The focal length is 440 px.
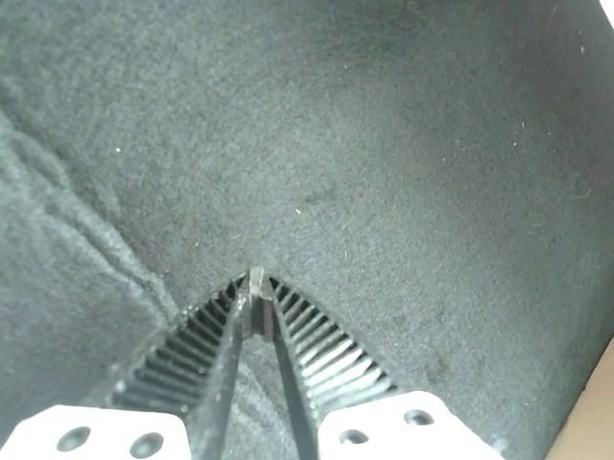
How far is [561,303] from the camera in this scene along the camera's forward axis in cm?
20.4

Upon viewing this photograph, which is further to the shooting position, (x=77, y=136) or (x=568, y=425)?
(x=568, y=425)

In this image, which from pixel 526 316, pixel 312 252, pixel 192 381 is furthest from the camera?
pixel 526 316

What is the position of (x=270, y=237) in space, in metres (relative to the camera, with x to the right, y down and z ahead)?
(-0.010, 0.004, 0.146)

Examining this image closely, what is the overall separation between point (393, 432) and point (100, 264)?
0.091 meters

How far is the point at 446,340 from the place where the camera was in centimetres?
17.4

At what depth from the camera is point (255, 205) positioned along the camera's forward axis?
5.70 inches

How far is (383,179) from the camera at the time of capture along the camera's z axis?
167mm

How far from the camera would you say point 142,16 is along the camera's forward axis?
0.442ft

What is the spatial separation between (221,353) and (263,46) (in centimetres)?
10.5

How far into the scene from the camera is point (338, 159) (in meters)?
0.159

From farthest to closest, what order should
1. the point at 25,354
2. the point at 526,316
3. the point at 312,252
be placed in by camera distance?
the point at 526,316, the point at 312,252, the point at 25,354

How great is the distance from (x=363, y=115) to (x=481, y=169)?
2.43 inches

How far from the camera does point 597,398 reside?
208 mm

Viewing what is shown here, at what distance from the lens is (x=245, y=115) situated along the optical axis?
0.478 feet

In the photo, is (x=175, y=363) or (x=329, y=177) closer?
(x=175, y=363)

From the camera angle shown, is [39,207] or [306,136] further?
[306,136]

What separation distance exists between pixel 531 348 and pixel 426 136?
10.5 centimetres

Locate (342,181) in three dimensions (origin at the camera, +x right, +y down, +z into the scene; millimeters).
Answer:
(16, -16, 159)

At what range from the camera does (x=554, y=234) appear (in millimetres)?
205

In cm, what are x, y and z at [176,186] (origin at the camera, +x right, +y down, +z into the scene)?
(-3.8, -1.2, 13.5)

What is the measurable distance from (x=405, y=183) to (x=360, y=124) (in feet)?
0.097

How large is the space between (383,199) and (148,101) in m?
0.089
